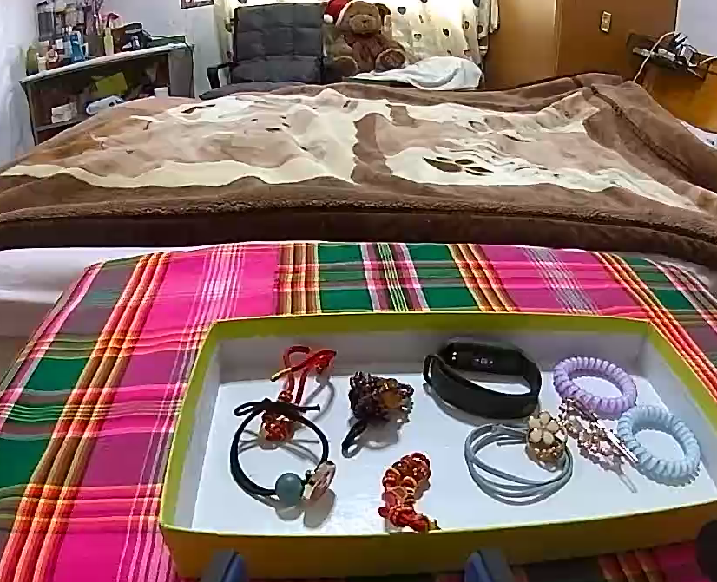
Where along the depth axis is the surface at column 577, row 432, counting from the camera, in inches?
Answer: ~10.3 inches
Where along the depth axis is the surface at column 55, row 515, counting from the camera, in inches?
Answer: ~8.1 inches
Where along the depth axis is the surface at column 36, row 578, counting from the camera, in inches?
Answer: ~6.9 inches
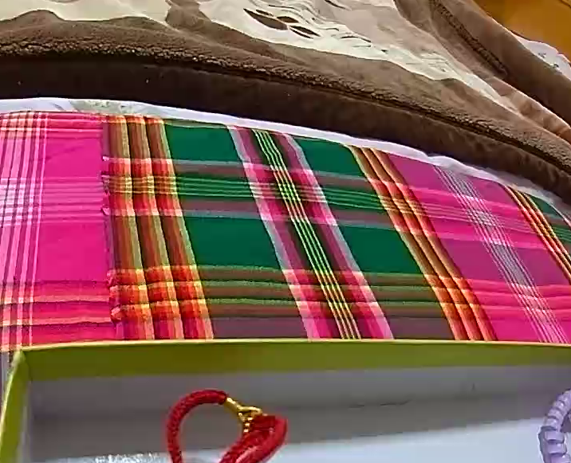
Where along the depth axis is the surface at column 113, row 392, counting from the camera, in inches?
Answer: ~4.6 inches
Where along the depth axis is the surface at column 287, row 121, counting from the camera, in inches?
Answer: ~16.2 inches
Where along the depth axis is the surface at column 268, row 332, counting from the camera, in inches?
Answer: ~6.8 inches
